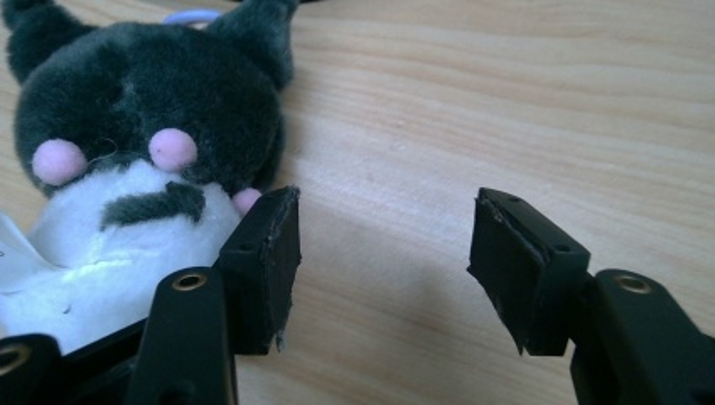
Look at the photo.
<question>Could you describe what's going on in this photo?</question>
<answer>A black and white plush toy with pink pom-poms lies at the left on a pale wood-grain surface. The two black jaws of a gripper reach in from the bottom, open with nothing held between them. The right side of the surface is mostly bare.</answer>
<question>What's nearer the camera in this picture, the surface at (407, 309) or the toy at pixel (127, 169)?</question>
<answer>The toy at pixel (127, 169) is closest.</answer>
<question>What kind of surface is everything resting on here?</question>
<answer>It's a light-coloured surface with a wood grain pattern.</answer>
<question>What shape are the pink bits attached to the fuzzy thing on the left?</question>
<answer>Small round balls</answer>
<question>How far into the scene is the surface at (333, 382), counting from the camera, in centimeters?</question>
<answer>Maybe 10.9 centimeters.</answer>
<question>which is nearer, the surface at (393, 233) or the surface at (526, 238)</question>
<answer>The surface at (526, 238) is the nearer one.</answer>
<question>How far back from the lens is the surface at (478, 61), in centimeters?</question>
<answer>It's 15.9 centimeters away.</answer>
